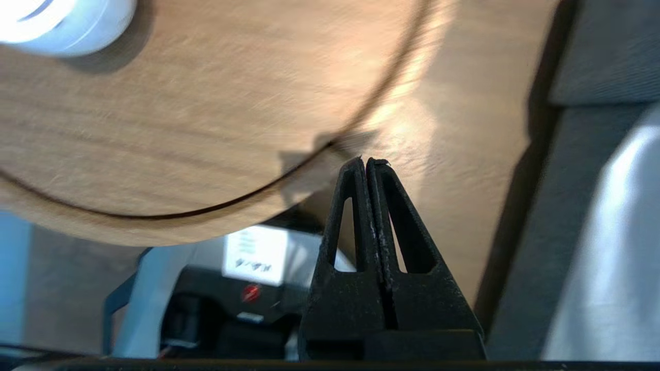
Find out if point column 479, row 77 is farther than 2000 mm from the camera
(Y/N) N
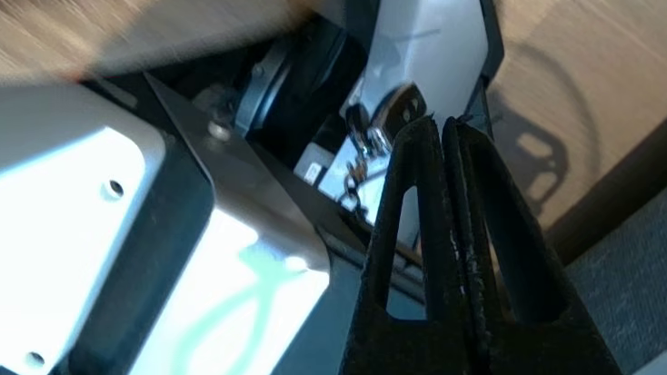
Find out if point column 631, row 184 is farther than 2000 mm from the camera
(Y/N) N
